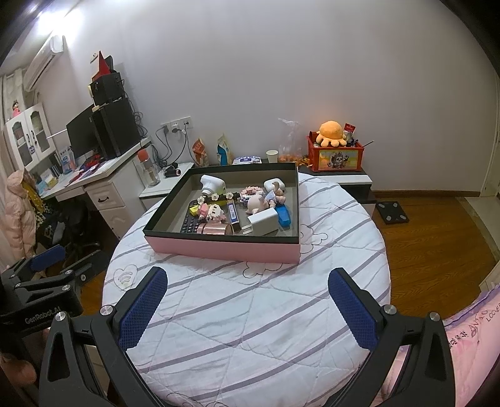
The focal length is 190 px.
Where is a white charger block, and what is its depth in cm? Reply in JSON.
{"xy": [264, 222], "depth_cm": 32.9}
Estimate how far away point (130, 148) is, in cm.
109.2
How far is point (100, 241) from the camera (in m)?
1.528
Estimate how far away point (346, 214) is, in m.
0.351
